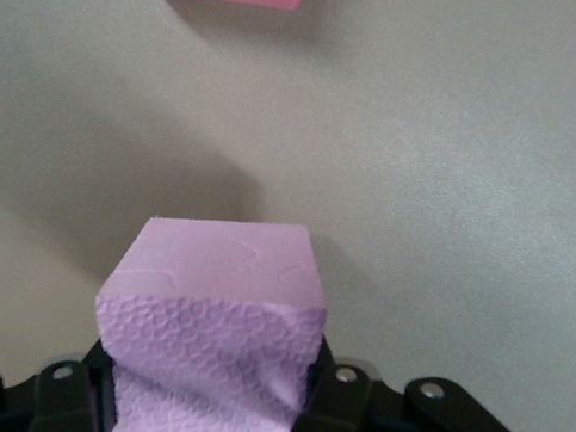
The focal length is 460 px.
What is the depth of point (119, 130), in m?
0.207
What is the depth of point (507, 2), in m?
0.189
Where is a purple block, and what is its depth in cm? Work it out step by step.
Pixel: (212, 304)
Edge pixels: (100, 335), (321, 335)
Size in pixels = 321 - 100 = 221 px
Physical size ~ 5.8 cm
Distance = focal length * physical size / size in pixels = 460 * 5.8 / 221 = 12.1 cm
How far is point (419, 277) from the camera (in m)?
0.216
